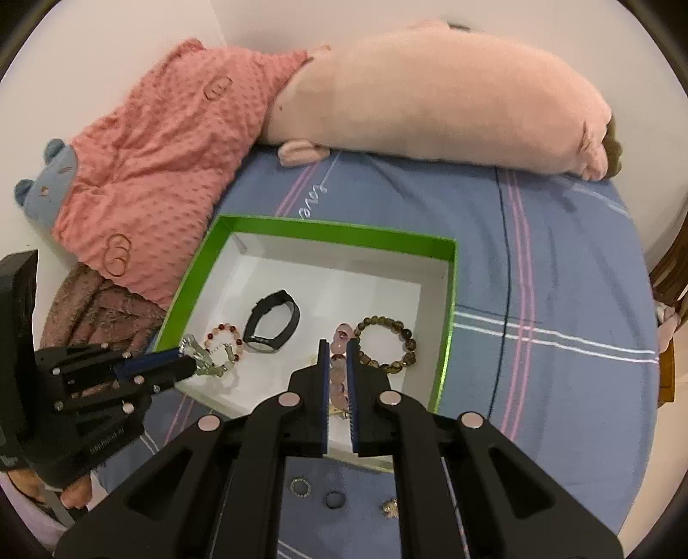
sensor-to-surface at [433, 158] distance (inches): 14.7
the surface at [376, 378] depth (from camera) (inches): 3.6
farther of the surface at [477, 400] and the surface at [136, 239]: surface at [136, 239]
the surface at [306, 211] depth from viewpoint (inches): 14.9
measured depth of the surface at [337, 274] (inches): 12.5
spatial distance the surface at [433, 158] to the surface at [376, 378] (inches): 15.3
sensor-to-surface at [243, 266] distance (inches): 13.7
